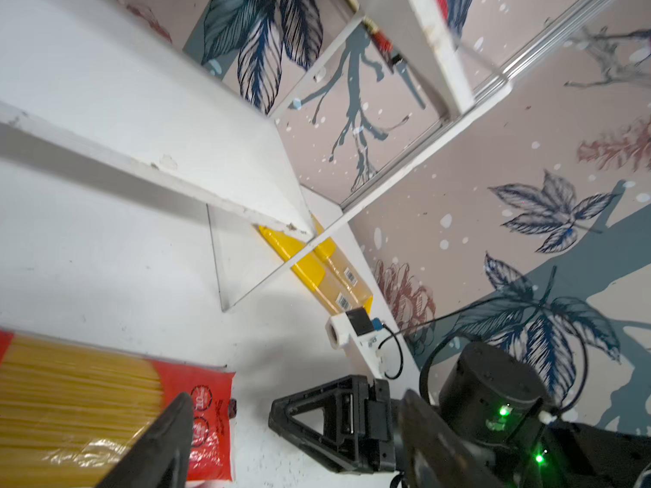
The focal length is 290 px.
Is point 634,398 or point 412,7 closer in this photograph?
point 412,7

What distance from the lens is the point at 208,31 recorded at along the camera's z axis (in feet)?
1.550

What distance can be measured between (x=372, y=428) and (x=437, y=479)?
0.645 ft

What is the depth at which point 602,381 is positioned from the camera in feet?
2.039

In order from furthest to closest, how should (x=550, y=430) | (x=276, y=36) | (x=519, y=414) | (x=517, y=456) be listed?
1. (x=276, y=36)
2. (x=550, y=430)
3. (x=517, y=456)
4. (x=519, y=414)

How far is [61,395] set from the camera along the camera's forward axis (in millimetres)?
184

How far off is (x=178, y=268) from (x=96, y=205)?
0.110m

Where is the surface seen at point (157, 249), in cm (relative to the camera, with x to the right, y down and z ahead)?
(-20.6, 0.6, 33.5)

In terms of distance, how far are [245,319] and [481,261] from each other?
0.625 meters

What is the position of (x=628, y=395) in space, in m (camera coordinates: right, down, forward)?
(0.546, 0.258, 0.600)

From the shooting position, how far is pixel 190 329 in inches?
12.46

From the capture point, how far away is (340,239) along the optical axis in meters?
0.812

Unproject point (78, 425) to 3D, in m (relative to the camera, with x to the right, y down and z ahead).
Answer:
(-0.169, 0.116, 0.185)

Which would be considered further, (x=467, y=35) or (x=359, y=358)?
(x=467, y=35)

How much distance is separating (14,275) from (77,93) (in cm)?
16.5

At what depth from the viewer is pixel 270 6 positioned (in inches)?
19.14

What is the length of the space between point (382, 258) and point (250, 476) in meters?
0.713

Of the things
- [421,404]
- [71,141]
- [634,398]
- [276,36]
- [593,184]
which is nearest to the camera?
[421,404]

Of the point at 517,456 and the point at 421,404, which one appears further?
the point at 517,456

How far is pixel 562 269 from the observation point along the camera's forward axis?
26.80 inches

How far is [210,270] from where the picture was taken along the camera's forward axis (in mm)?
386

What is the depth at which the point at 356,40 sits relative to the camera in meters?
0.600

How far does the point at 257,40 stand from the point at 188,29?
12.0 centimetres
